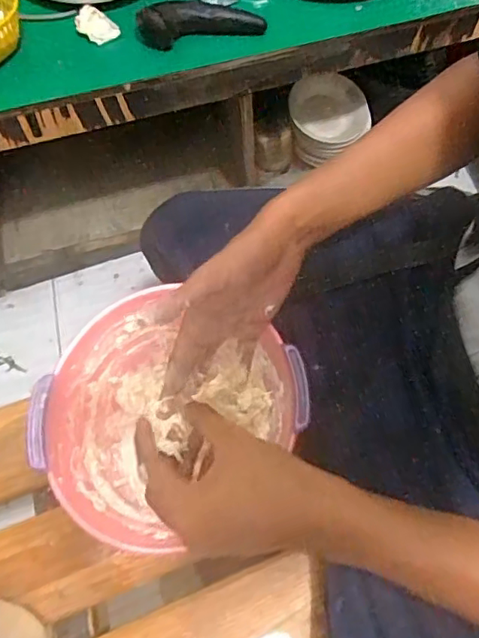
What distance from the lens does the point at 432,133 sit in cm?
42.1

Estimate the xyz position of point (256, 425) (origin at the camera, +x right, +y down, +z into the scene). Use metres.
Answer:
(0.020, 0.092, 0.559)

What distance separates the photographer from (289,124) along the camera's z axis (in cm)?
101.2

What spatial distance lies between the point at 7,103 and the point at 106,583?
1.770ft

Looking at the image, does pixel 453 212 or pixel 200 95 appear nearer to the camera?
pixel 453 212

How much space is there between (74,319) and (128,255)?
0.16 metres

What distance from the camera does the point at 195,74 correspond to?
2.352 ft

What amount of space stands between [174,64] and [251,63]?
10.7cm

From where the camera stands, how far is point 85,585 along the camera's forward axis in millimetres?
559

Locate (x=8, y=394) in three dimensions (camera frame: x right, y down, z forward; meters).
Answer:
(-0.406, 0.115, 1.113)

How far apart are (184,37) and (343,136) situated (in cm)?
40.7

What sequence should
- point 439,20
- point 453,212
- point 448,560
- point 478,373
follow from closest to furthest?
point 448,560
point 478,373
point 453,212
point 439,20

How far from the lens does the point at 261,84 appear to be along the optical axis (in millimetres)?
766

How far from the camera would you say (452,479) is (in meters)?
0.45

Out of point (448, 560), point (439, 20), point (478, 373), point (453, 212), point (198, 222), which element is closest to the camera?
point (448, 560)

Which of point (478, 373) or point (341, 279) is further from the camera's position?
point (341, 279)

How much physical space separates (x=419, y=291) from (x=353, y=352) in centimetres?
8.2

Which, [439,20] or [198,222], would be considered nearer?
[198,222]

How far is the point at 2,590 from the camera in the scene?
562 mm

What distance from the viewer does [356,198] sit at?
0.44m

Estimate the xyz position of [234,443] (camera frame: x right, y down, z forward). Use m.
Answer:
(0.000, 0.081, 0.423)

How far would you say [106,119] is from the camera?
0.76m

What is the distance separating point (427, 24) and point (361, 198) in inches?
18.86
